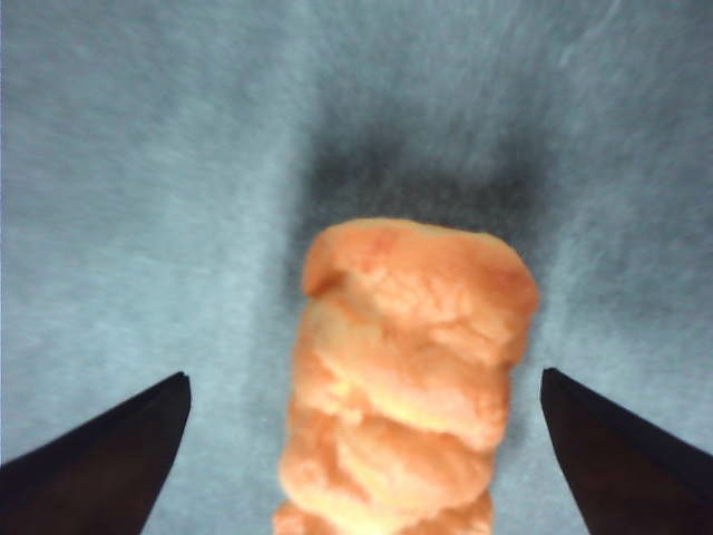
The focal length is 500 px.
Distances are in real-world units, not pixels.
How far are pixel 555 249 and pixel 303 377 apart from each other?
78mm

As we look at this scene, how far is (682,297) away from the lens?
137mm

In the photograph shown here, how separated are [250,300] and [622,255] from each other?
110mm

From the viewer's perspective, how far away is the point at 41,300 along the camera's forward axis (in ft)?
0.571

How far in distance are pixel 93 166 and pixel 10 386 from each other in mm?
90

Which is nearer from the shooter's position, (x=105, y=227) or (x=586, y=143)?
(x=586, y=143)

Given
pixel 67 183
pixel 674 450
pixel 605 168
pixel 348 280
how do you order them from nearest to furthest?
pixel 674 450, pixel 348 280, pixel 605 168, pixel 67 183

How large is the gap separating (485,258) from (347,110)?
0.206 ft

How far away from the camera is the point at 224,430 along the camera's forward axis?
172 mm

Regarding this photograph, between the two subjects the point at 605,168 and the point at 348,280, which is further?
the point at 605,168

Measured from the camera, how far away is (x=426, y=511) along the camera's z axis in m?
0.110

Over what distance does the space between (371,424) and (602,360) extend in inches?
2.95

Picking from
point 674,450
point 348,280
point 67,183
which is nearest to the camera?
point 674,450

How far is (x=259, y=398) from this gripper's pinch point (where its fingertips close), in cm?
5.9

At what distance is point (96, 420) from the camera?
0.096 metres

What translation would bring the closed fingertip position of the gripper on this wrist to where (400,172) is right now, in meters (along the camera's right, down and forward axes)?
(0.009, -0.057, 0.021)

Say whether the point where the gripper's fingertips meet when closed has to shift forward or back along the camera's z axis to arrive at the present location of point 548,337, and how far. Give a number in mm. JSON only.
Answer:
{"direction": "forward", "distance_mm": 23}

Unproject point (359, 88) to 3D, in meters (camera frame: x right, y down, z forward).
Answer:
(-0.002, -0.050, 0.141)

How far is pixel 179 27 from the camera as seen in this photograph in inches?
5.79

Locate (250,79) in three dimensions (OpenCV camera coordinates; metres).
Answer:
(-0.034, -0.054, 0.146)

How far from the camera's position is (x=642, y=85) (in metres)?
0.129

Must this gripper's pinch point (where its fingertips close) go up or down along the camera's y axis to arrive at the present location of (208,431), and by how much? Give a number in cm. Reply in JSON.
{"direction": "down", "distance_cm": 2.7}

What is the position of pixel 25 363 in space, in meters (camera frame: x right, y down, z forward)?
(-0.122, 0.035, 0.181)

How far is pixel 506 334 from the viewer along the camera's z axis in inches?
4.25

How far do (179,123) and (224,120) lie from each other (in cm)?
1.4

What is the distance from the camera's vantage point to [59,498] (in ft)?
0.256
